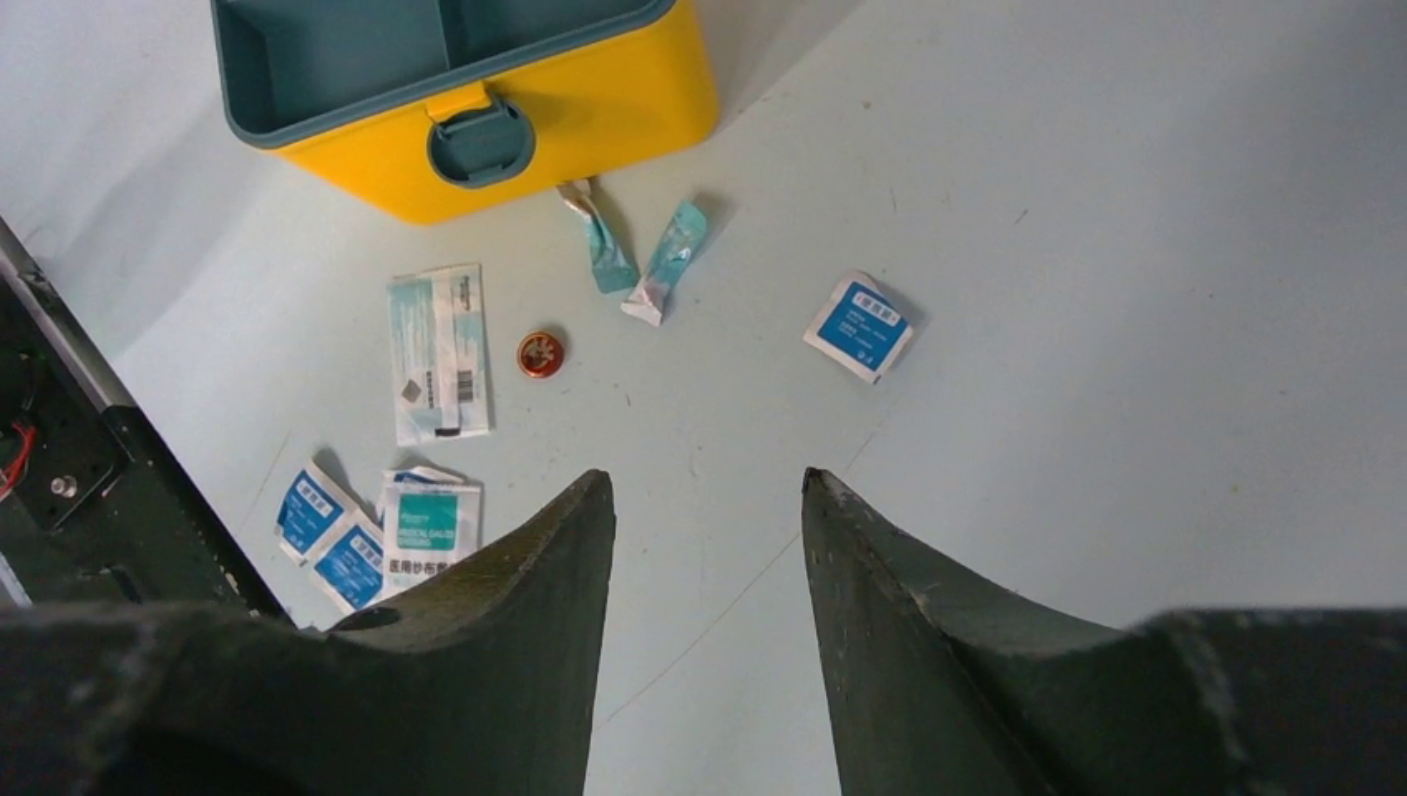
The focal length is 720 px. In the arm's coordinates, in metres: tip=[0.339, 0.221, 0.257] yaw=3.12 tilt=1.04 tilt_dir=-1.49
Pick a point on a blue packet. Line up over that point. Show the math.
Blue packet: at (613, 266)
Spot straight below the gripper: (784, 497)
Error right in the image ~ -0.094 m
Error up in the image ~ 0.130 m
Image right, in the arm's axes = (cos(yaw), sin(yaw)) = (cos(3.12), sin(3.12)) = (-1.000, 0.022)
Image up, in the arm's axes = (-sin(yaw), cos(yaw)) = (-0.022, -1.000)
Move = error right * image right + error up * image up = -0.094 * (-1.000, 0.022) + 0.130 * (-0.022, -1.000) = (0.091, -0.132) m
Target = tip + move = (0.339, 0.221) + (0.091, -0.132) = (0.430, 0.089) m
Length of the move = sqrt(0.091**2 + (-0.132)**2) = 0.160 m
Lined up already (within 0.02 m)? 0.160 >= 0.02, so no
